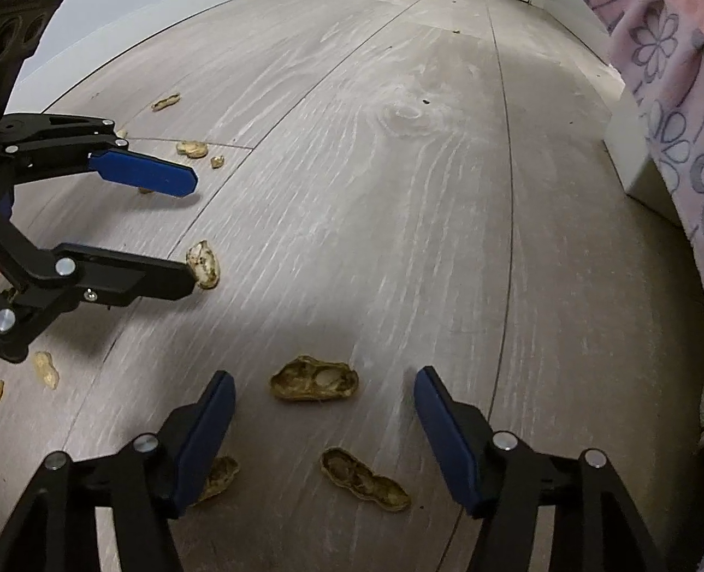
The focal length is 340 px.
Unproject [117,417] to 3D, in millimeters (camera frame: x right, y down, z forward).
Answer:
(-98, 56, 106)

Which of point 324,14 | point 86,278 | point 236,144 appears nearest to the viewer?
point 86,278

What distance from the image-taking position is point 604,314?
13.8cm

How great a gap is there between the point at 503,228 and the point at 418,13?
53.5 centimetres

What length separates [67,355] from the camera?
0.387 ft

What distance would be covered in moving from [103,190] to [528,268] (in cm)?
27.3

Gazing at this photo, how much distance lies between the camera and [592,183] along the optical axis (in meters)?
0.195

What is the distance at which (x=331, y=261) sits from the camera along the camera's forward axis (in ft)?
0.491

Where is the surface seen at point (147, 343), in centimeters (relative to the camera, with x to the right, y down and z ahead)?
(-9.0, 2.6, 12.5)

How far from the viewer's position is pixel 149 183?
14.4 centimetres

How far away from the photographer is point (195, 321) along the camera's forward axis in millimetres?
132

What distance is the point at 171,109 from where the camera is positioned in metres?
0.234

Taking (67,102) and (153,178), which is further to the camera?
(67,102)

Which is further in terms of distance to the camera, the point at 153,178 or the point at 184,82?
the point at 184,82

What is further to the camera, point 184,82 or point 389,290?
point 184,82

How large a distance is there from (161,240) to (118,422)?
97 millimetres

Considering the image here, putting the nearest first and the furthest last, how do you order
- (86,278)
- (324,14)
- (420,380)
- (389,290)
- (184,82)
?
1. (86,278)
2. (420,380)
3. (389,290)
4. (184,82)
5. (324,14)

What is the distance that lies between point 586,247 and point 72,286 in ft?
0.804

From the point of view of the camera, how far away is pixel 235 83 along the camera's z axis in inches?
9.99

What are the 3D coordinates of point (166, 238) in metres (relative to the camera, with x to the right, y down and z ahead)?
(-0.098, -0.026, 0.156)

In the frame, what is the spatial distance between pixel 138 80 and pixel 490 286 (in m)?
0.443

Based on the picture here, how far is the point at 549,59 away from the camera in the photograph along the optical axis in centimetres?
37.0

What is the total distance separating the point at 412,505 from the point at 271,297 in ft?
0.332
